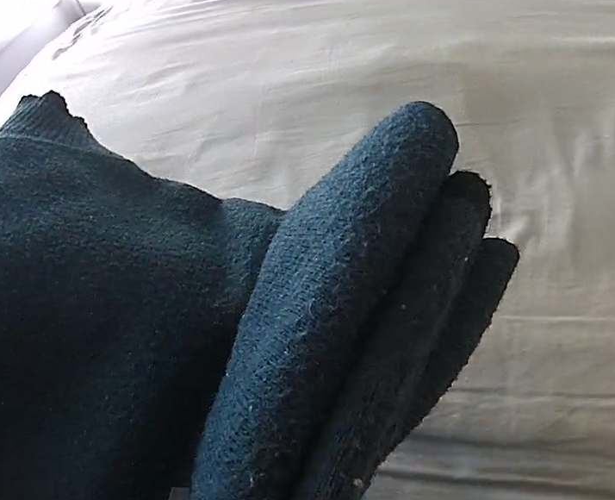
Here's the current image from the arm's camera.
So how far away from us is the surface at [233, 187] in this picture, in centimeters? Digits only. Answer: 37.9
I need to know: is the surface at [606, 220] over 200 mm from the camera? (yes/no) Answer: Yes.
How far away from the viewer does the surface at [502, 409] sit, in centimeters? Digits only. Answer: 21.7
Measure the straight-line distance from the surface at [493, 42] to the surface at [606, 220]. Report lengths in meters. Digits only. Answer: 0.235
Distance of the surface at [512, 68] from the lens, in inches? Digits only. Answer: 15.8
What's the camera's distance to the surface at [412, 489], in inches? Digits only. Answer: 8.0
